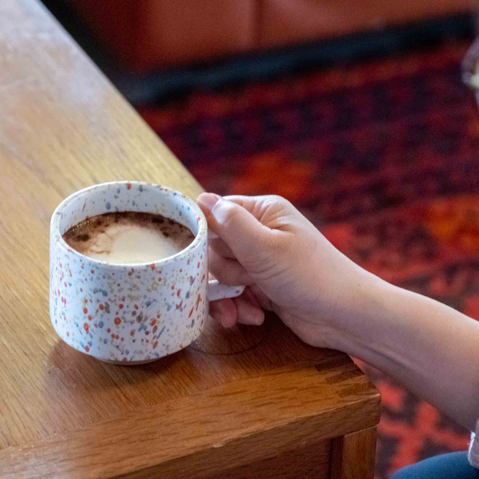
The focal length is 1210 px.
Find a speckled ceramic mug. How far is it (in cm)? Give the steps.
Location: (132, 289)
Edge pixels: (114, 182), (143, 362)
Span in the image = √((143 − 114)² + (362 − 182)²) = 182 px
Real span ≈ 9.6 cm
Depth = focal length × real span / span in the image = 1210 × 9.6 / 182 = 63.8 cm
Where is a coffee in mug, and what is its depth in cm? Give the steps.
Location: (129, 237)
Edge pixels: (62, 237), (194, 237)
Span in the image = 194 − 62 = 132 px
Real span ≈ 7.2 cm
Depth = focal length × real span / span in the image = 1210 × 7.2 / 132 = 66.0 cm
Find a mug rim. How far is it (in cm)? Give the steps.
Location: (143, 184)
Edge pixels: (52, 220), (207, 231)
Span in the image = √((207 − 52)² + (231 − 220)²) = 155 px
Real span ≈ 8.3 cm
Depth = focal length × real span / span in the image = 1210 × 8.3 / 155 = 64.8 cm
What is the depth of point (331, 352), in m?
0.69
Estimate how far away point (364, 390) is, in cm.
66.3
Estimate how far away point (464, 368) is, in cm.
69.2
